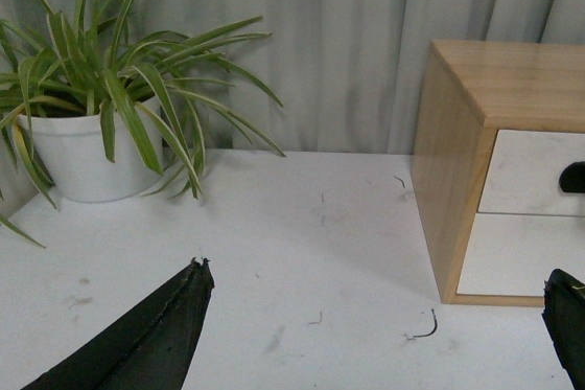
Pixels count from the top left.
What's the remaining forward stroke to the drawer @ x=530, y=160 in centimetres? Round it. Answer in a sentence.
Looking down the gripper's axis, the fingertips are behind the drawer @ x=530, y=160 by 22 centimeters.
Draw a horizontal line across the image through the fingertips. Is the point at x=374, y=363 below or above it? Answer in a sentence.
The point at x=374, y=363 appears below the fingertips in the image.
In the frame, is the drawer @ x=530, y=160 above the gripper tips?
Yes.
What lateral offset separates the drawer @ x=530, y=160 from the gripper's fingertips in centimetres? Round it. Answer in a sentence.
The horizontal offset in the image from the tool tip to the drawer @ x=530, y=160 is 15 centimeters right.
